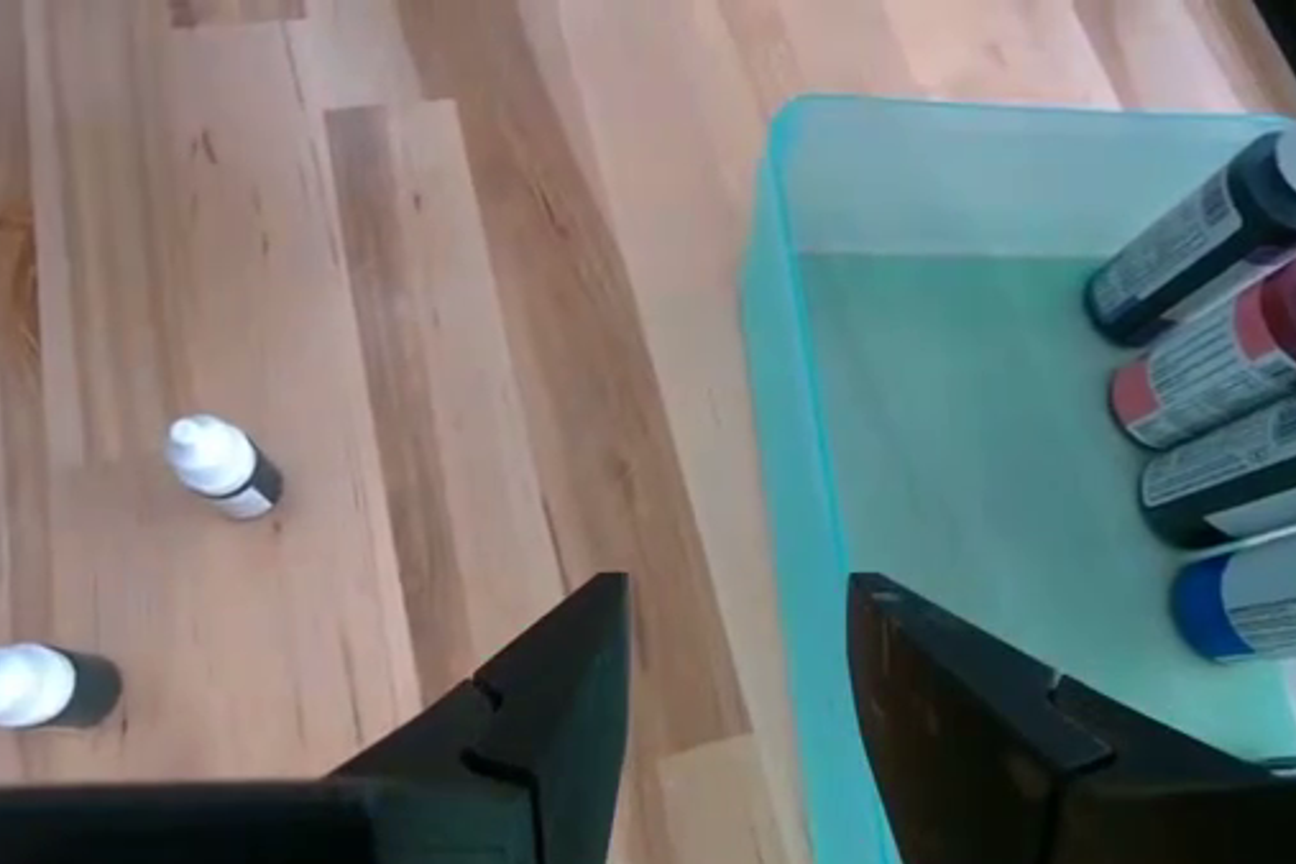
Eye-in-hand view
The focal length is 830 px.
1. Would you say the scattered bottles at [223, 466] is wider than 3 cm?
no
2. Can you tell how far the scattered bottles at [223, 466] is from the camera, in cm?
Roughly 20.3 cm from the viewpoint.
